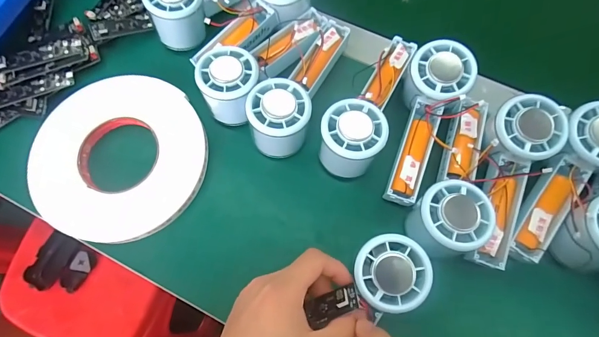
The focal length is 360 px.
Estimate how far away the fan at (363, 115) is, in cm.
34.7
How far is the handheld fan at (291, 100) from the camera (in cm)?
35.1
